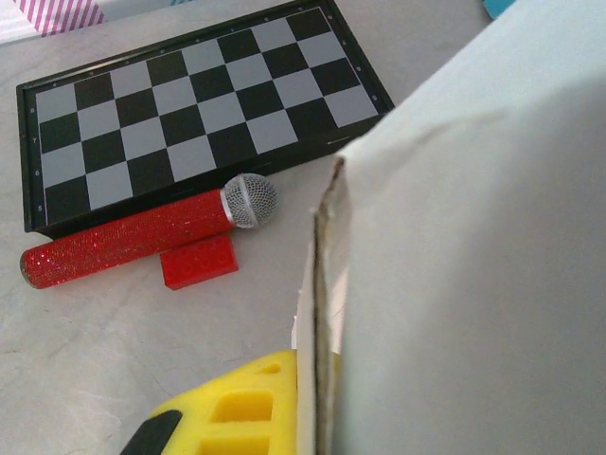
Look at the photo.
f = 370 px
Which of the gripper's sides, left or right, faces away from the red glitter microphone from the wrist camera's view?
Right.

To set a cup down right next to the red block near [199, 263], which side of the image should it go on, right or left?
Left.

